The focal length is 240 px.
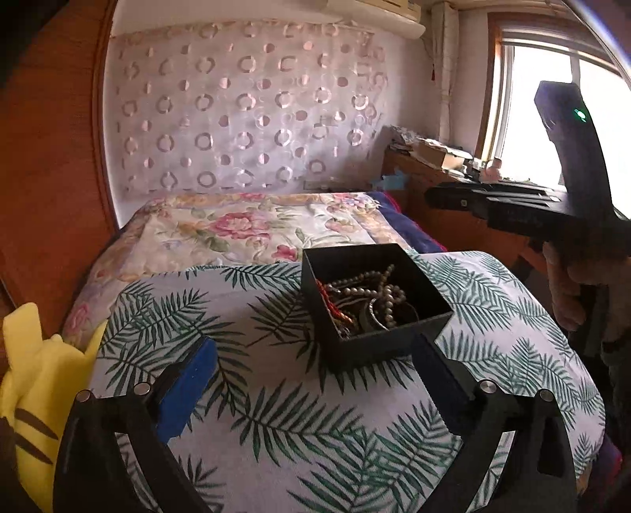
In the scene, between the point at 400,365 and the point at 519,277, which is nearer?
the point at 400,365

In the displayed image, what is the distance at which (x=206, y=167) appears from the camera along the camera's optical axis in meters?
1.699

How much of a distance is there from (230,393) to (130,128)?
2147 mm

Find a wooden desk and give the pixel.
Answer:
(425, 186)

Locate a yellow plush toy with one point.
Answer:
(24, 394)

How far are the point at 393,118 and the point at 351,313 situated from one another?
226.1 cm

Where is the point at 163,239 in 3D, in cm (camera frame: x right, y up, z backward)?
(-60.7, 11.7, -82.8)

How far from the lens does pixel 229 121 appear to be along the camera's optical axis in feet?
5.066

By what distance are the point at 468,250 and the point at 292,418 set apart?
1580mm

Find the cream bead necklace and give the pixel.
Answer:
[378,290]

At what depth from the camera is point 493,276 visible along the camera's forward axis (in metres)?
0.369

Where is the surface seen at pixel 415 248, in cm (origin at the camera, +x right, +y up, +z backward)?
(44.5, 9.1, -100.8)

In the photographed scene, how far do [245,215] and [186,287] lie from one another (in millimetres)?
886

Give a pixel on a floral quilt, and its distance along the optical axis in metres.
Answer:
(255, 225), 1.040 metres

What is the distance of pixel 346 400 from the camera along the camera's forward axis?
191mm

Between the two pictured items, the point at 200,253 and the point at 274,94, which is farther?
the point at 274,94

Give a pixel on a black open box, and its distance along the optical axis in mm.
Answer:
(395,339), 200 mm

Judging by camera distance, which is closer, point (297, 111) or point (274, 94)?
point (274, 94)

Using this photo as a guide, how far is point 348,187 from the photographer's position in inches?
84.49

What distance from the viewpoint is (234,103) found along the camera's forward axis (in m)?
1.467

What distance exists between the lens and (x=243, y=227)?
101.2cm

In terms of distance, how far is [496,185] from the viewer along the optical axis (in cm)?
16.0
